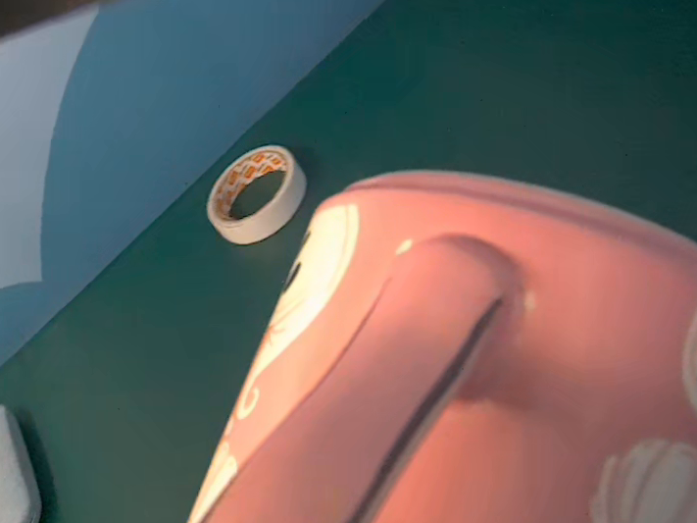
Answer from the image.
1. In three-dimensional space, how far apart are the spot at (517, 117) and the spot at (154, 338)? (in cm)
34
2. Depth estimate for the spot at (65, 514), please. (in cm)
52
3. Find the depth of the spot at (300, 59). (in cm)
76
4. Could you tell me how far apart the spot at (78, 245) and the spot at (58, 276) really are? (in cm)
5
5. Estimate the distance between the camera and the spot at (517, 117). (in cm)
58
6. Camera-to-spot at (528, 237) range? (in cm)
10
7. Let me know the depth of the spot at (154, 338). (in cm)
61
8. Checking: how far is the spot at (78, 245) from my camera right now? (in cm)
72
